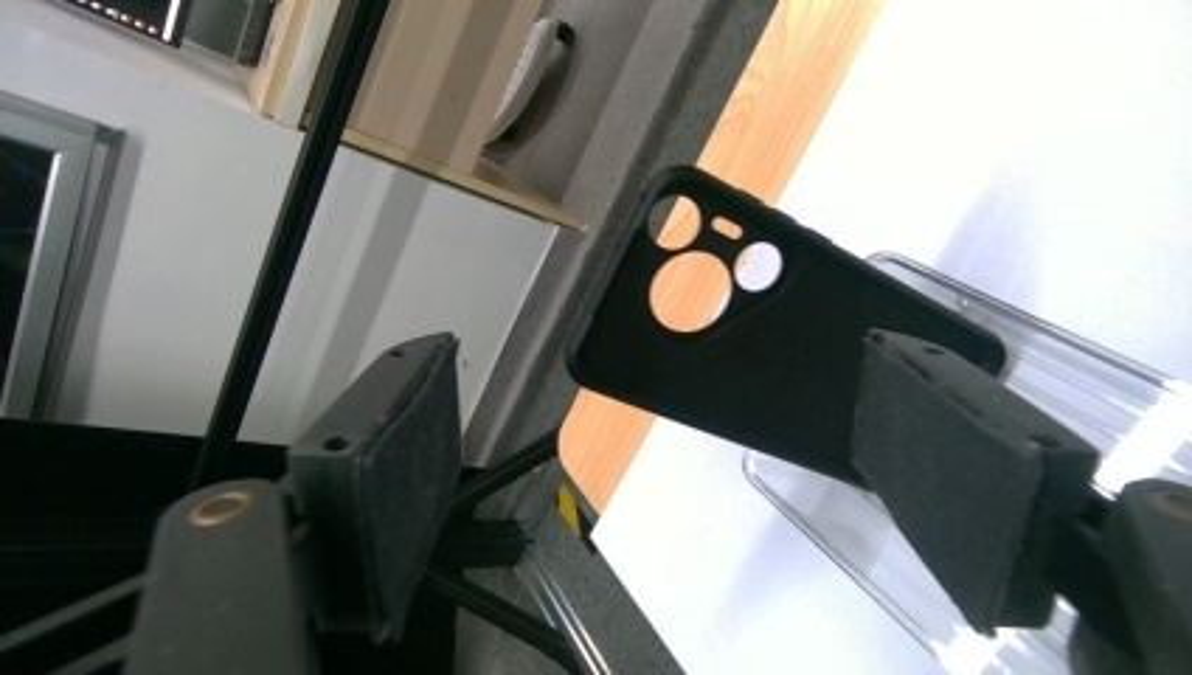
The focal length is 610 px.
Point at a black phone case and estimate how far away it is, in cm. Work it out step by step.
Location: (752, 378)
Opposite edges: (739, 443), (839, 247)
Size in the image = sqrt((839 - 739)**2 + (443 - 247)**2) = 220 px
Real size ~ 7.9 cm
Depth = focal length * real size / size in the image = 610 * 7.9 / 220 = 21.9 cm
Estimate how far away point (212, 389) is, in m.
1.242
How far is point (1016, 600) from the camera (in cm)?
7.2
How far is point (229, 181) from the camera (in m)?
1.081
